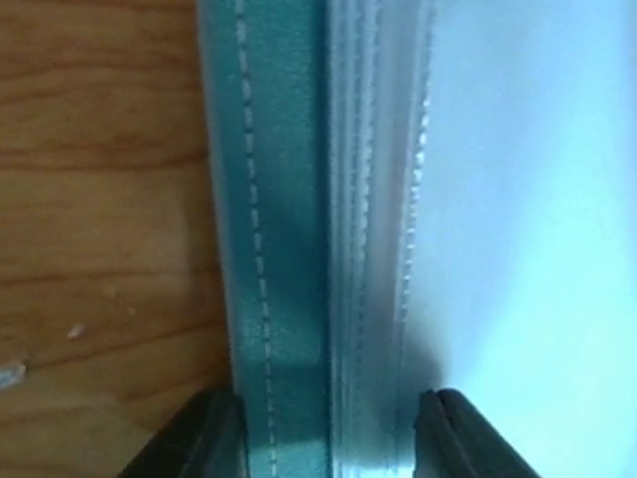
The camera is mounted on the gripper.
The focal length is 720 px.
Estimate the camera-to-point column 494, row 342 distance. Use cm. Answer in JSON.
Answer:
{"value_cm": 9.5}
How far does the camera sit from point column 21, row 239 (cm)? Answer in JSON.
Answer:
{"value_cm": 7.8}
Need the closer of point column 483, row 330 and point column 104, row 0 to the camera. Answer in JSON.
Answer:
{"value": "point column 104, row 0"}
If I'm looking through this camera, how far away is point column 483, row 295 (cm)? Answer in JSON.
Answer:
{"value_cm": 9.0}
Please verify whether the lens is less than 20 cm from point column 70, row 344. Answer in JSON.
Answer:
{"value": true}
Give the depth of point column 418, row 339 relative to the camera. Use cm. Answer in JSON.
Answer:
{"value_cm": 9.0}
